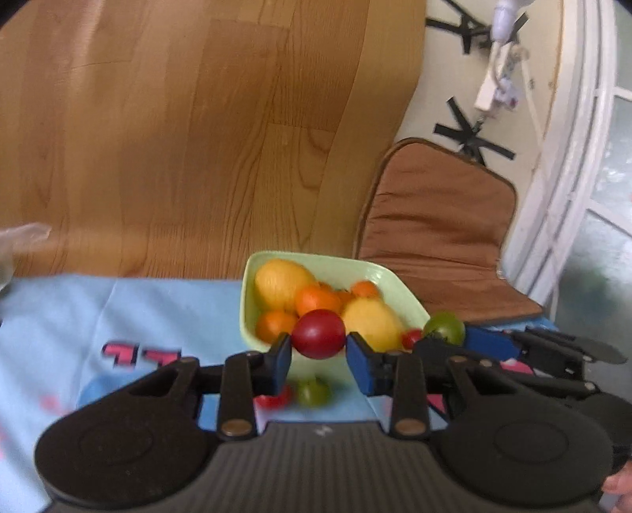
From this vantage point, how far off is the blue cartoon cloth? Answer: 19.8 centimeters
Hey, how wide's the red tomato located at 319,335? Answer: 2.8 centimeters
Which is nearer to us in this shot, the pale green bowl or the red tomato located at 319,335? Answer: The red tomato
